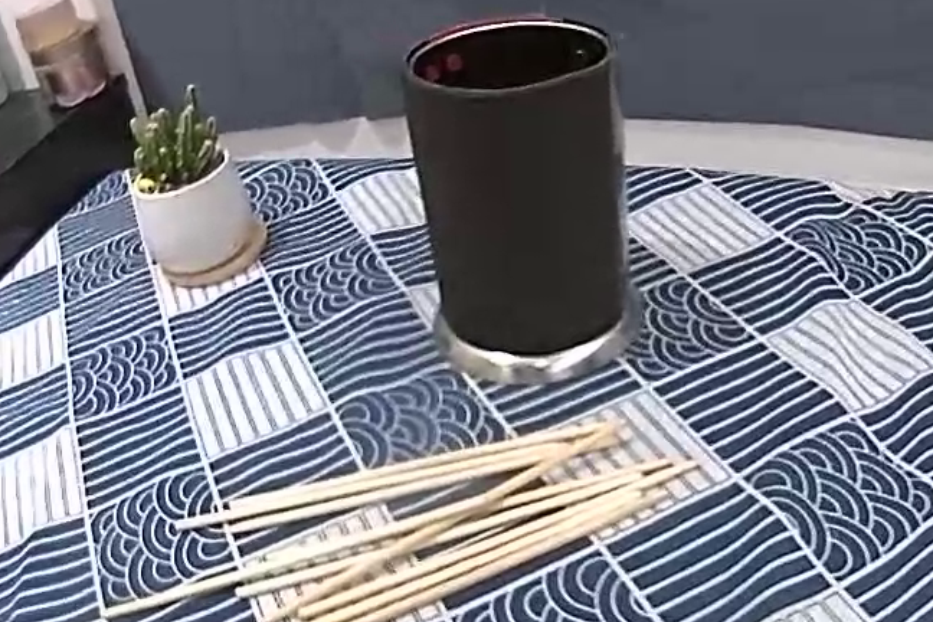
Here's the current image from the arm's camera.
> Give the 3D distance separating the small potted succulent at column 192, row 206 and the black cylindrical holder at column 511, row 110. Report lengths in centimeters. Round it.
27
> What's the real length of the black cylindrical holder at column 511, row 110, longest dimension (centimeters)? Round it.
19
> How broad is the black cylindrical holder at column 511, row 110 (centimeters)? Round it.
10
